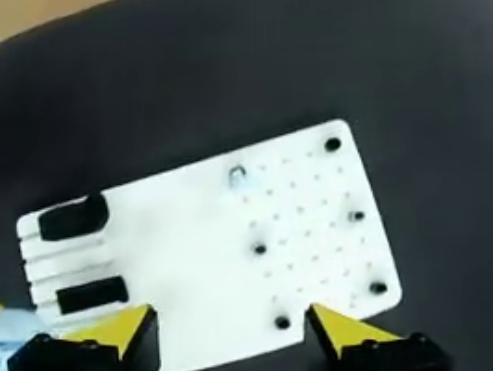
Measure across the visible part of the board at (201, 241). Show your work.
Real size ≈ 16.1 cm
Endpoints: (178, 166), (238, 360)
Size in the image = √((238 − 178)² + (360 − 166)²) = 203 px
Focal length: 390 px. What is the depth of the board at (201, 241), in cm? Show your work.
Depth = focal length × real size / size in the image = 390 × 16.1 / 203 = 30.9 cm
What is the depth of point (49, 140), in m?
0.33
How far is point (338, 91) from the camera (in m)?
0.33
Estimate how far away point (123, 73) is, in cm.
33.8
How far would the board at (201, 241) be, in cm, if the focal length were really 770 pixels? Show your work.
Depth = focal length × real size / size in the image = 770 × 16.1 / 203 = 61.1 cm
